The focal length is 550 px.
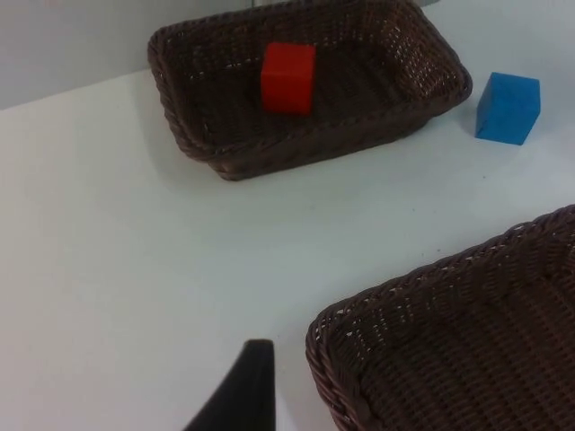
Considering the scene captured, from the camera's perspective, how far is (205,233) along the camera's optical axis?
0.517 m

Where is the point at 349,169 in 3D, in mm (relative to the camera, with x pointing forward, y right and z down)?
(565, 60, -58)

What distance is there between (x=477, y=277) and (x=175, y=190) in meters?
0.292

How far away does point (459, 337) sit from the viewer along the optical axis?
0.452 metres

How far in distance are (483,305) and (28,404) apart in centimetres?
37.3

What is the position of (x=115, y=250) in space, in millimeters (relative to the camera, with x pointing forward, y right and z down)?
(505, -161, 22)

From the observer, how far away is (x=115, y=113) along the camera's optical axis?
602mm

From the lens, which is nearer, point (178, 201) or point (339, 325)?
point (339, 325)

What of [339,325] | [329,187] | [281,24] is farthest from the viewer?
[281,24]

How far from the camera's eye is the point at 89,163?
0.561 m

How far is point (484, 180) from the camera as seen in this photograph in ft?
1.839

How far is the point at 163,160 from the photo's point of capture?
0.566 meters

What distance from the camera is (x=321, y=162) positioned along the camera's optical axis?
1.866 ft

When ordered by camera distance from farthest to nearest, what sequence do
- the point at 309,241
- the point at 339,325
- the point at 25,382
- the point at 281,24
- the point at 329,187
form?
the point at 281,24 → the point at 329,187 → the point at 309,241 → the point at 25,382 → the point at 339,325

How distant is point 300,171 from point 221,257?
126mm

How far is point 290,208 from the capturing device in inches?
21.07

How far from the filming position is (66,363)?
445mm

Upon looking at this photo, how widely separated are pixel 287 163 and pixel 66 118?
24.8 centimetres

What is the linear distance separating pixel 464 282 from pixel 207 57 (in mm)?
358

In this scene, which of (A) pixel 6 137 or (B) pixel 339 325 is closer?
(B) pixel 339 325

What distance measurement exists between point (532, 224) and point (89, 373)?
1.234 ft

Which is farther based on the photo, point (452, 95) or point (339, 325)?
point (452, 95)

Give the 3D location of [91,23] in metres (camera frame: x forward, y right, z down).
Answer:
(0.569, -0.205, -0.207)
